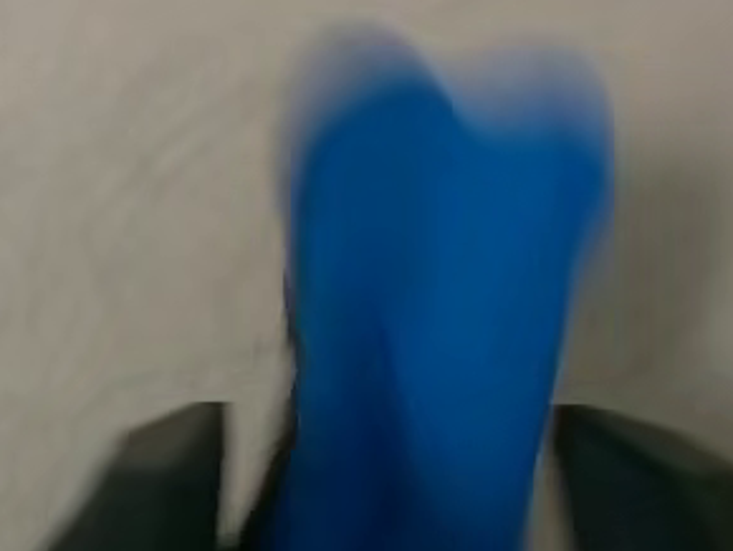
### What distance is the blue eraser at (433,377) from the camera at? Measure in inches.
3.7 in

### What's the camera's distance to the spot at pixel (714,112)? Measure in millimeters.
146 mm

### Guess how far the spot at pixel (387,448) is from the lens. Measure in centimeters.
9.2 cm

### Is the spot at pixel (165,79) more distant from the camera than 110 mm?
Yes

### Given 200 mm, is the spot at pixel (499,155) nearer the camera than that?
Yes

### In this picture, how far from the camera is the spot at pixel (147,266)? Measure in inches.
5.9 in

